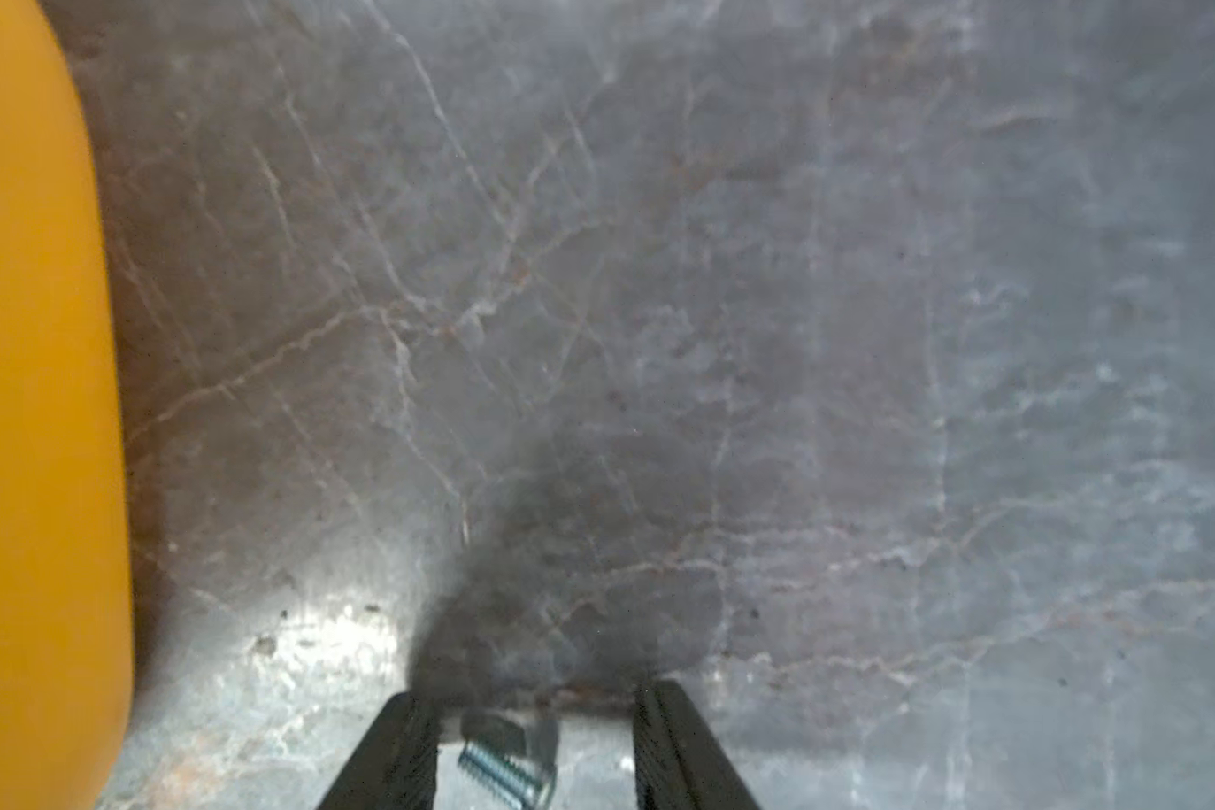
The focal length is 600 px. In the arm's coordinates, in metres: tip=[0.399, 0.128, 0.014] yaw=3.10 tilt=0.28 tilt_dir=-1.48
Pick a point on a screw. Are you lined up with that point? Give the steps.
Screw: at (503, 775)
Going straight down, the gripper lands at: (539, 721)
Offset right in the picture ≈ -0.006 m
Offset up in the picture ≈ -0.007 m
Picture right, in the arm's axes = (cos(yaw), sin(yaw)) = (cos(3.10), sin(3.10)) = (-0.999, 0.042)
Picture up, in the arm's axes = (-sin(yaw), cos(yaw)) = (-0.042, -0.999)
Move = offset right · picture right + offset up · picture up = -0.006 · (-0.999, 0.042) + (-0.007) · (-0.042, -0.999) = (0.006, 0.007) m
New position = tip + move = (0.399, 0.128) + (0.006, 0.007) = (0.405, 0.135) m
Length of the move = √(0.006² + 0.007²) = 0.009 m
Lined up (within 0.02 m)? 0.009 < 0.02, so yes
